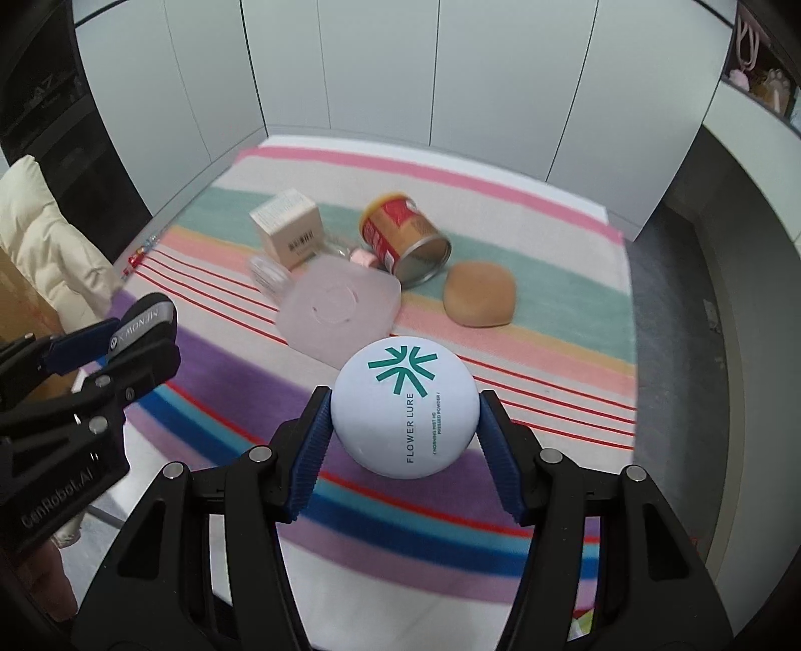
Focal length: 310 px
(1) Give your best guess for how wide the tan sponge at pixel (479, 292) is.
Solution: Best guess: 2.4 in.
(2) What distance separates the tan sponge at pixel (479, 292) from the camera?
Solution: 9.8 in, roughly.
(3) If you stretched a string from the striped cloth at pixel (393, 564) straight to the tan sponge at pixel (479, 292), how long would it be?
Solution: roughly 8.6 in
